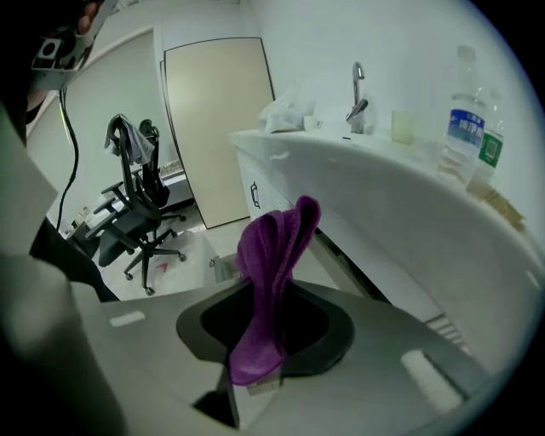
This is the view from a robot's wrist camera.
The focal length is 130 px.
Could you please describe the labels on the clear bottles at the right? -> One bottle has a blue label with white markings, and the other has a green label.
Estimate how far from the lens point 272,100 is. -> Maybe 912 mm.
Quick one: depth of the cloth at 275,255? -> 92 mm from the camera.
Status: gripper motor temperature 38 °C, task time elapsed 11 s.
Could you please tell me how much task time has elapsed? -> The elapsed task time is 11 s.
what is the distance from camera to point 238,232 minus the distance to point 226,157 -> The gap is 157 mm.
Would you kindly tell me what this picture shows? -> A gripper holds a folded purple cloth in a room with a white sink counter, a tap, bottles, a dark office chair and a pale door-like panel.
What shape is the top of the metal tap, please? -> Curved, like a hook
